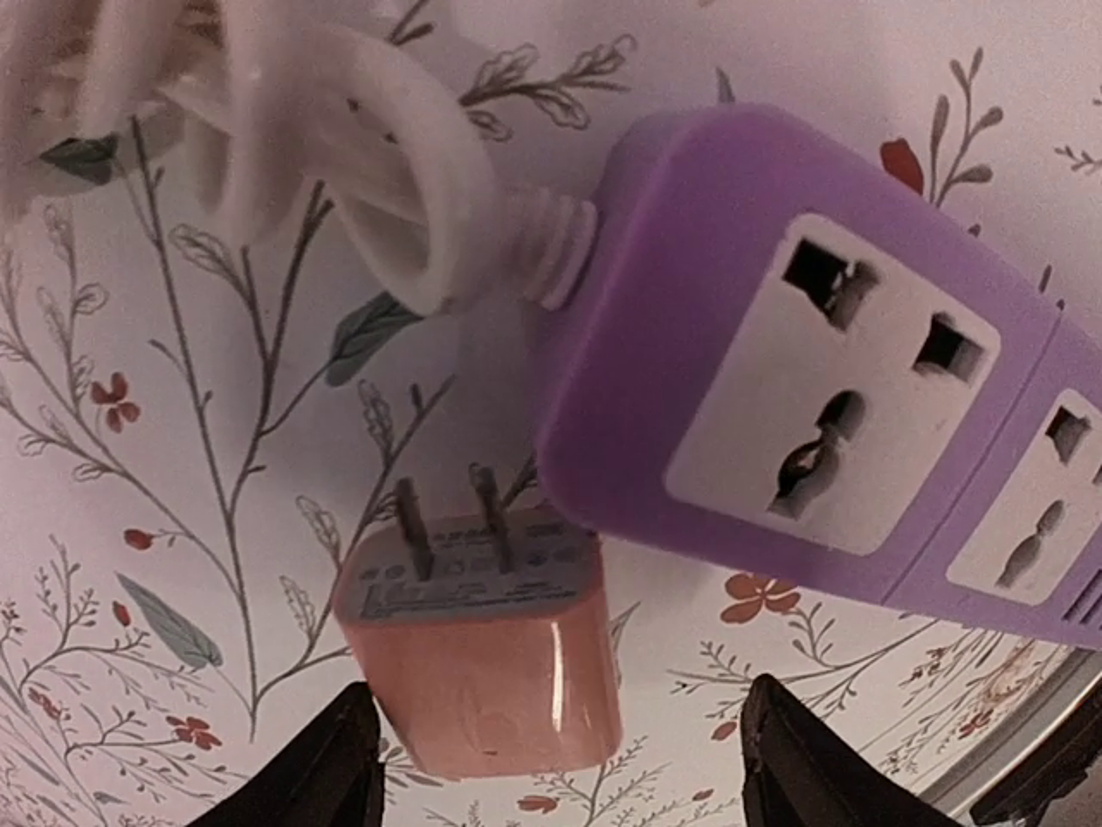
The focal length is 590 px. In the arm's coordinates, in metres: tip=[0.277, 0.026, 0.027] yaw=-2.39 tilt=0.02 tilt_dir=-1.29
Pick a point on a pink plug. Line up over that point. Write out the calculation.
Pink plug: pixel (482, 662)
Spot straight below the gripper: (560, 713)
Gap right in the image ~ -0.011 m
Gap up in the image ~ 0.020 m
Image right, in the arm's axes = (cos(yaw), sin(yaw)) = (cos(-2.39), sin(-2.39)) = (-0.731, -0.683)
Image up, in the arm's axes = (-sin(yaw), cos(yaw)) = (0.683, -0.731)
Move = gap right * image right + gap up * image up = -0.011 * (-0.731, -0.683) + 0.020 * (0.683, -0.731) = (0.022, -0.007) m
Goal = tip + move = (0.277, 0.026) + (0.022, -0.007) = (0.299, 0.019) m
Distance to move = sqrt(0.022**2 + (-0.007)**2) = 0.023 m
Lined up before the move (within 0.02 m)? 0.023 >= 0.02, so no
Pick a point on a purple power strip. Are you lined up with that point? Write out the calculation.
Purple power strip: pixel (810, 397)
Spot straight below the gripper: (560, 713)
Gap right in the image ~ 0.028 m
Gap up in the image ~ 0.063 m
Image right, in the arm's axes = (cos(yaw), sin(yaw)) = (cos(-2.39), sin(-2.39)) = (-0.731, -0.683)
Image up, in the arm's axes = (-sin(yaw), cos(yaw)) = (0.683, -0.731)
Move = gap right * image right + gap up * image up = 0.028 * (-0.731, -0.683) + 0.063 * (0.683, -0.731) = (0.023, -0.065) m
Goal = tip + move = (0.277, 0.026) + (0.023, -0.065) = (0.300, -0.039) m
Distance to move = sqrt(0.023**2 + (-0.065)**2) = 0.069 m
Lined up (within 0.02 m)? 0.069 >= 0.02, so no
